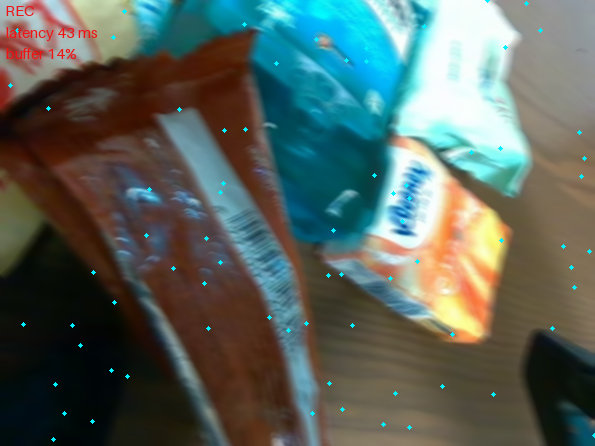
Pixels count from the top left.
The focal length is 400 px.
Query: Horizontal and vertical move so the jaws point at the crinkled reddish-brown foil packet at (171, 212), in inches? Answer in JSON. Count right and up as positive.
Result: {"right_in": -0.9, "up_in": 1.8}
